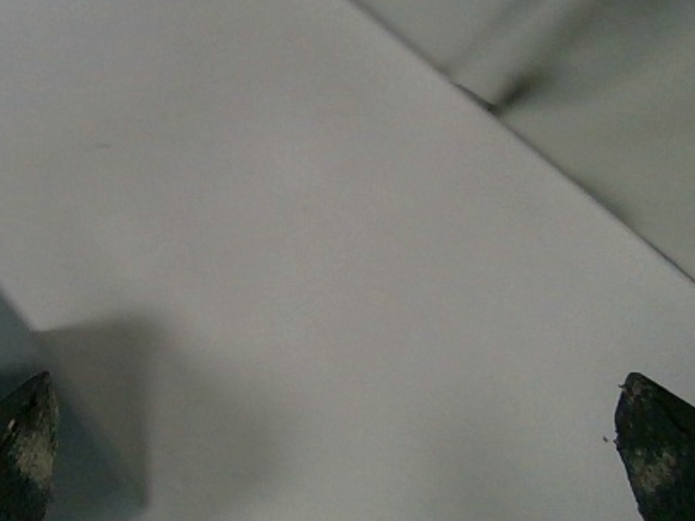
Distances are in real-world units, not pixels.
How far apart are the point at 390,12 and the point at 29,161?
7.97 inches

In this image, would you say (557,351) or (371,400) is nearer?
(371,400)

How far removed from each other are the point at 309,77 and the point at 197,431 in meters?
0.193

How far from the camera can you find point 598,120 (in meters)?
0.324

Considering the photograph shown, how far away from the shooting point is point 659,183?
0.332 m

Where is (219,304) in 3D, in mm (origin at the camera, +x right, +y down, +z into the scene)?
(-59, 20, 308)

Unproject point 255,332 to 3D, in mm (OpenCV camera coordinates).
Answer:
(-42, 32, 307)

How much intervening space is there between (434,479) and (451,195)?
0.458 feet

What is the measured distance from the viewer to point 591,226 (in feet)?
1.212

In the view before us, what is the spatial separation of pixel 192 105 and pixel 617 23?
0.647 ft

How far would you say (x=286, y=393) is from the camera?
30.1cm

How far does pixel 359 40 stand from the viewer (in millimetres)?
380

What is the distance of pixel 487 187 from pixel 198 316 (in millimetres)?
165

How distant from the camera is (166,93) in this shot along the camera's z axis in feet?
1.118

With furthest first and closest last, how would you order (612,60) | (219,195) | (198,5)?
(198,5) → (219,195) → (612,60)

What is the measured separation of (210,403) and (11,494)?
215mm

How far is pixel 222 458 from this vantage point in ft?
0.937

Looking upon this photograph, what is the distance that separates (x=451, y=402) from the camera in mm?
318

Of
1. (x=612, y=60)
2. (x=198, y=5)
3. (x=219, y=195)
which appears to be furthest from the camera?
(x=198, y=5)

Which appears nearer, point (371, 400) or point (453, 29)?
point (371, 400)

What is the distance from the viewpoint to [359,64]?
37.3 centimetres

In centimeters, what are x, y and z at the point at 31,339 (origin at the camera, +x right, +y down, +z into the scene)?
(-10.0, 2.5, 20.5)
